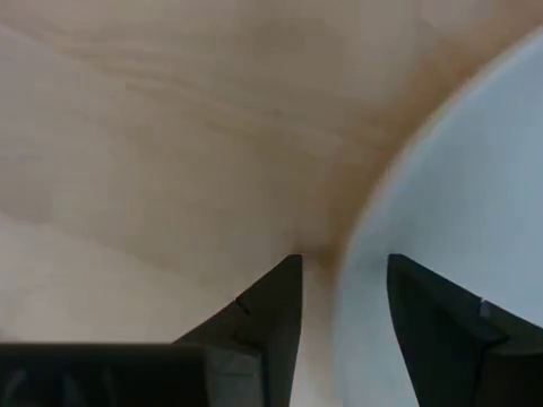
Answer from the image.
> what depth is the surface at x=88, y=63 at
From where the picture was taken, the surface at x=88, y=63 is about 9.2cm away.
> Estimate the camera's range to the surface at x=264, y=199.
The z-distance from the camera to the surface at x=264, y=199 is 10.7cm.
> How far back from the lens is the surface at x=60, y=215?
Seen from the camera, the surface at x=60, y=215 lies at a depth of 11.0cm.
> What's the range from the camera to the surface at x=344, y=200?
The surface at x=344, y=200 sits 10.7cm from the camera.
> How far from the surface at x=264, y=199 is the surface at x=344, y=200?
Between the surface at x=344, y=200 and the surface at x=264, y=199, the distance is 2.4cm.
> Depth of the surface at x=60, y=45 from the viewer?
The surface at x=60, y=45 is at a depth of 9.0cm.
